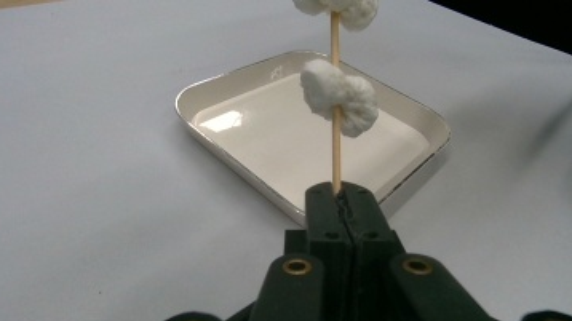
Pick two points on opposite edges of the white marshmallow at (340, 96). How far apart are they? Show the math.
Real span: about 2.2 cm
Edge pixels: (304, 70), (373, 121)
Span in the image = sqrt((373 - 304)^2 + (121 - 70)^2) = 86 px
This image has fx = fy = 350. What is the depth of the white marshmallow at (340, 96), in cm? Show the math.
Depth = focal length * real span / span in the image = 350 * 2.2 / 86 = 9.0 cm
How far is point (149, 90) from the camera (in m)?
0.257
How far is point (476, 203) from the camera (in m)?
0.219
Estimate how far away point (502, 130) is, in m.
0.288
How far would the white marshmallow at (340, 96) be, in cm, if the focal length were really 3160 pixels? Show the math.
Depth = focal length * real span / span in the image = 3160 * 2.2 / 86 = 80.8 cm
